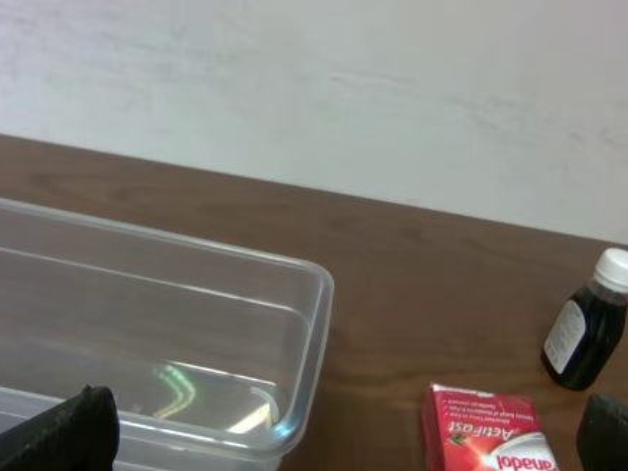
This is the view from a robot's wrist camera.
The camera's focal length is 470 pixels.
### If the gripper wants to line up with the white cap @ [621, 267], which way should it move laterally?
Right

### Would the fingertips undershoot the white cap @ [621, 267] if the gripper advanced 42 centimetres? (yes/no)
No

